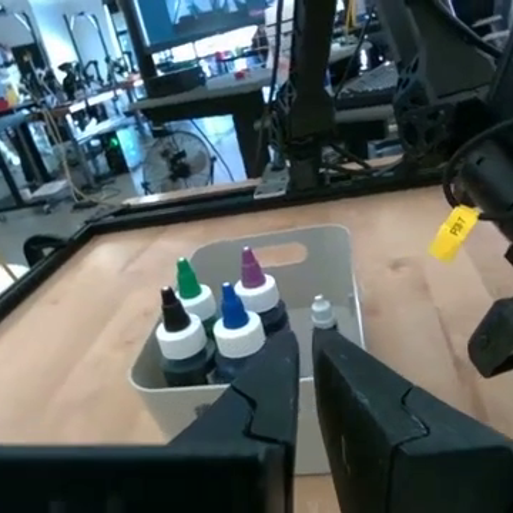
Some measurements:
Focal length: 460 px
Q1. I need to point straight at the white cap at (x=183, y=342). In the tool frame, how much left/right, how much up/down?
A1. left 5.3 centimetres and down 7.8 centimetres

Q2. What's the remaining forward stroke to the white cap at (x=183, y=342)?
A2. 13.6 centimetres

